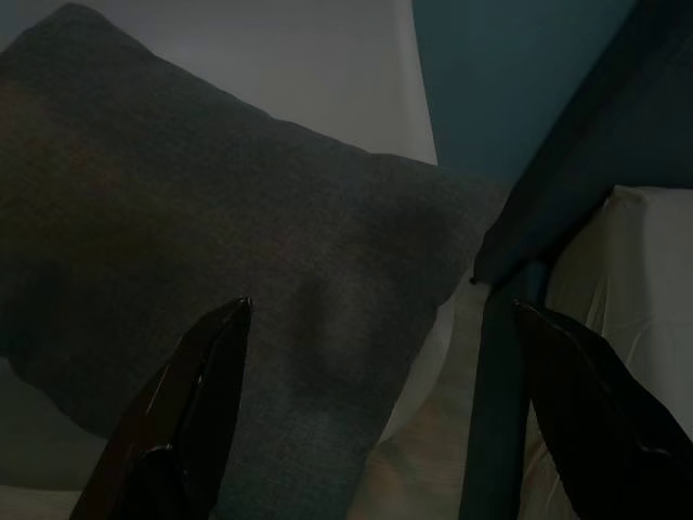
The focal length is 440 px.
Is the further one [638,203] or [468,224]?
[638,203]

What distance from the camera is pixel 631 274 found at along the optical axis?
0.425 metres

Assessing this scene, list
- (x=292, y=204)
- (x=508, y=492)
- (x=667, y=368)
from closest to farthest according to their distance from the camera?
(x=292, y=204) → (x=667, y=368) → (x=508, y=492)

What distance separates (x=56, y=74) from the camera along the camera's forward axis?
0.307 m

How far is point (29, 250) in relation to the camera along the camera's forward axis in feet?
0.783

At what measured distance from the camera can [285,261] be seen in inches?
9.69

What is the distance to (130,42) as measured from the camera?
0.351m

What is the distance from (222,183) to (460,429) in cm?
64.5

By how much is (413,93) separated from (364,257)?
19.4 cm

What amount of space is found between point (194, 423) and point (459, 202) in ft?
0.798

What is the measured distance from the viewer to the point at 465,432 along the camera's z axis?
0.741 metres

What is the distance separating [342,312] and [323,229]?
51 mm

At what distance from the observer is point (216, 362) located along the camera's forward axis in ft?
0.278

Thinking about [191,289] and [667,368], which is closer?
[191,289]

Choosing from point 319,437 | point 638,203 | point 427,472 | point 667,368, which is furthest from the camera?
point 427,472

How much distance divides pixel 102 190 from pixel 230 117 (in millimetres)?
96

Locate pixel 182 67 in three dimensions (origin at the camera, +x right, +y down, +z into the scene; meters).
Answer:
(-0.144, -0.165, 0.381)

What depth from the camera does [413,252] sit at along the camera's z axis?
26.6 centimetres

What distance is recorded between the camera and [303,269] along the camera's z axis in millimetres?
246

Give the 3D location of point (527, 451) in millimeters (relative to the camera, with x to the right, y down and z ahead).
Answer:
(224, 242, 539)

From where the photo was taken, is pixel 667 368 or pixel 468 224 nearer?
pixel 468 224

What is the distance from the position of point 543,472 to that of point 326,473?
36.6 centimetres

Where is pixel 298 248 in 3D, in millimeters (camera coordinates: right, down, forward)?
(-28, -4, 250)
